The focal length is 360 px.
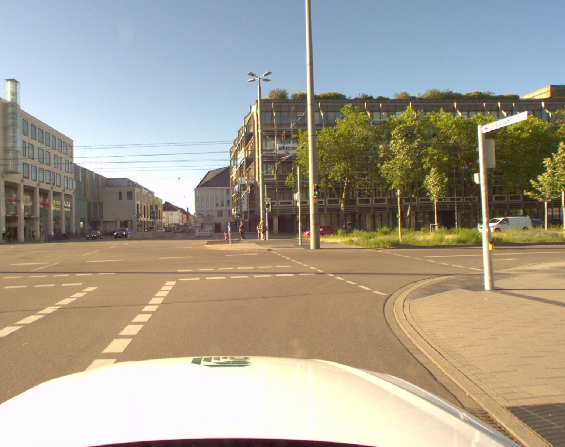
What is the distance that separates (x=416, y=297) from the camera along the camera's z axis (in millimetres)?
7704

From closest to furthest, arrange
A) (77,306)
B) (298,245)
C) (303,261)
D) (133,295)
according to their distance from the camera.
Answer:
(77,306)
(133,295)
(303,261)
(298,245)

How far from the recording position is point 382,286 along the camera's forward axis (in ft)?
29.6

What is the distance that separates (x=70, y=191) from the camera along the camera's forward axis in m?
68.6

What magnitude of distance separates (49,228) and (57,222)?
10508 millimetres

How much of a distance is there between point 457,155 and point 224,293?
62.7 m

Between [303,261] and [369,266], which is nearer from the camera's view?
[369,266]

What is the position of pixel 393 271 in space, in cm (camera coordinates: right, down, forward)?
(318, 142, 1163)

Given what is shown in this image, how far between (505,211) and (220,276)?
6717 cm

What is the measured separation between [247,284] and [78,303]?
3.92m

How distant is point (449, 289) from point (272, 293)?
3.83 meters

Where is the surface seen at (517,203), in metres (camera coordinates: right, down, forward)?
(36.13, -3.20, 65.28)

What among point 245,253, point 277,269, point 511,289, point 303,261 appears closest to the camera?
point 511,289

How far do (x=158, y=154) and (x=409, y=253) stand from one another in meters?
17.8

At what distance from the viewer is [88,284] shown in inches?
329

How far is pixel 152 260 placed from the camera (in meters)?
13.9

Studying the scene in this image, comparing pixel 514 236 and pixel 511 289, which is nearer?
pixel 511 289

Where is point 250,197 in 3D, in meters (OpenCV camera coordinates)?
(-5.96, -4.38, 61.29)

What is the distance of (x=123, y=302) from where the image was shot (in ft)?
21.8

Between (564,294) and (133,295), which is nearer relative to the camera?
(133,295)

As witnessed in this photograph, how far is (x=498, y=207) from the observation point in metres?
65.8

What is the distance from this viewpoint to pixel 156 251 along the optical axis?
17961mm

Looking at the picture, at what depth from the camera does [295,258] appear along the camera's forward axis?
1486 cm
